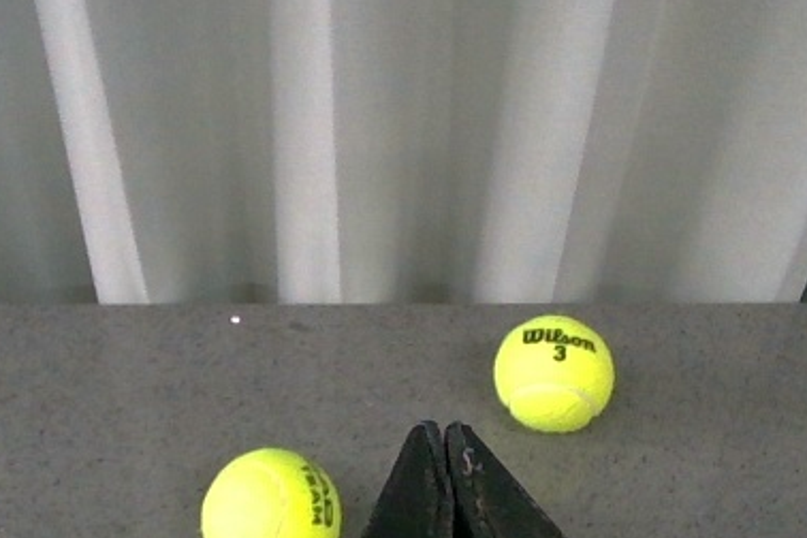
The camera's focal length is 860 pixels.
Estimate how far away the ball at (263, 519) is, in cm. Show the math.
True span: about 6.6 cm
Opposite edges: (201, 519), (340, 519)
Apparent span = 340 - 201 = 139 px
Distance = focal length * true span / apparent span = 860 * 6.6 / 139 = 40.8 cm
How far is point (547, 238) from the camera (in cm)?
59.3
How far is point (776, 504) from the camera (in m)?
0.483
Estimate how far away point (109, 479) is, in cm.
47.8
